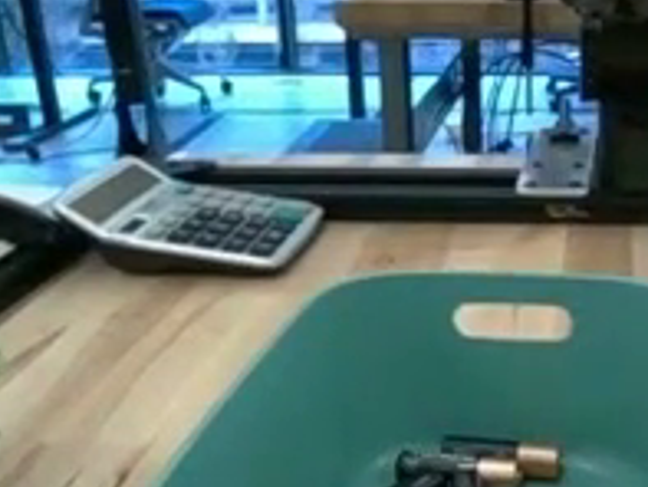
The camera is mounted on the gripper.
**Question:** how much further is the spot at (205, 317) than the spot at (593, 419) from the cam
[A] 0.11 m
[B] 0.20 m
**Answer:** [B] 0.20 m

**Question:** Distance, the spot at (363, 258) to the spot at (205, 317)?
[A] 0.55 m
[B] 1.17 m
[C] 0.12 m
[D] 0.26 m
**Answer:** [C] 0.12 m

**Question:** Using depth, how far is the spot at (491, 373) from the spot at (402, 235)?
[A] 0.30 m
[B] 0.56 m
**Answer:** [A] 0.30 m

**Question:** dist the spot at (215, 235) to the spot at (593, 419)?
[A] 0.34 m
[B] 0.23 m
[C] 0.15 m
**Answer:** [A] 0.34 m

